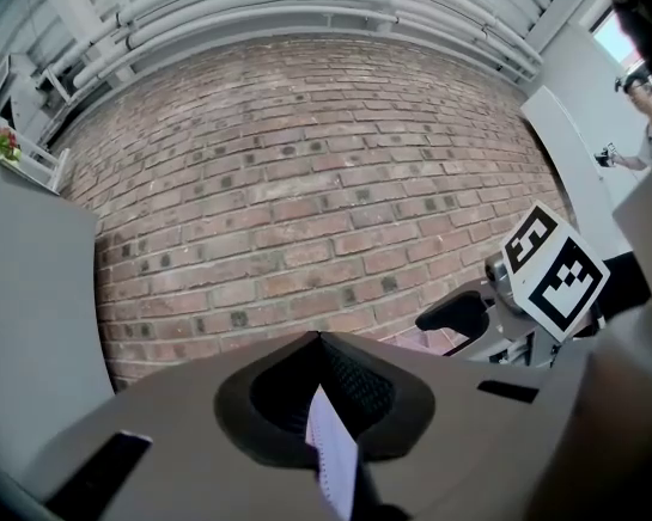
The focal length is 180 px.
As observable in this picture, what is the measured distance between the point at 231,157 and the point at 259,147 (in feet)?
0.277

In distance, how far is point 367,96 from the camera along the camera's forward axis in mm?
508

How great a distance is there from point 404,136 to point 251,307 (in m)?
0.687

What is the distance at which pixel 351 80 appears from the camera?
0.515 m

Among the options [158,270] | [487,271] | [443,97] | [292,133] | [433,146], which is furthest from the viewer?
[443,97]

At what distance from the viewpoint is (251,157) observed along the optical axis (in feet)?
1.434

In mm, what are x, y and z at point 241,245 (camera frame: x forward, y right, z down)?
(408, -203, -33)

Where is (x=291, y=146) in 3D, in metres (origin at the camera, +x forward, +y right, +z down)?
(0.452, -0.100, -0.325)

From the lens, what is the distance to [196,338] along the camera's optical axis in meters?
0.373

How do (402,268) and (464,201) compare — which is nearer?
(402,268)

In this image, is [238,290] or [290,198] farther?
[290,198]

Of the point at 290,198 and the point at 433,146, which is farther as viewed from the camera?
the point at 433,146

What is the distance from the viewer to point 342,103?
1.609 feet

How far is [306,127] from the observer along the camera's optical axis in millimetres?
464

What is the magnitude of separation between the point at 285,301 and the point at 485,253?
61.7 cm

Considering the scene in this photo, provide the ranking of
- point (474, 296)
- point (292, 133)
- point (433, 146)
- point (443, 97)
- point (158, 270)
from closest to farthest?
point (474, 296)
point (158, 270)
point (292, 133)
point (433, 146)
point (443, 97)

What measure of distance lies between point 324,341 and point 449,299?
0.192 m

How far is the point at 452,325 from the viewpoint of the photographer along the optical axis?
210 millimetres

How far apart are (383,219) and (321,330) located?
1.033 feet

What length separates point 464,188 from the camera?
1.626 ft

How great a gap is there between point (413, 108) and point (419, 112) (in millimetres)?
31

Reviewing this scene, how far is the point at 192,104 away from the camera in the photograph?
443mm

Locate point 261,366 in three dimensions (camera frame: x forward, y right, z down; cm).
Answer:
(6.5, -2.5, 4.3)
